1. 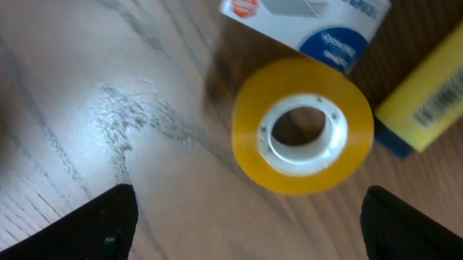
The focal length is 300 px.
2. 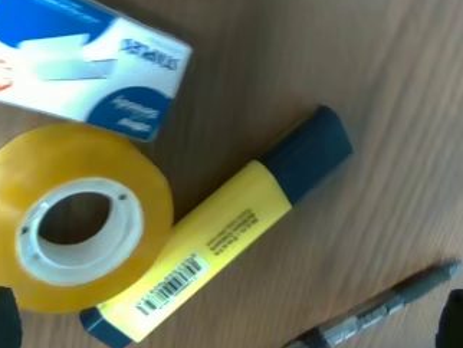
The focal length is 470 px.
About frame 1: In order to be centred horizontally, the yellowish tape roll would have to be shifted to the left.
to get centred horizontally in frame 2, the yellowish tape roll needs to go right.
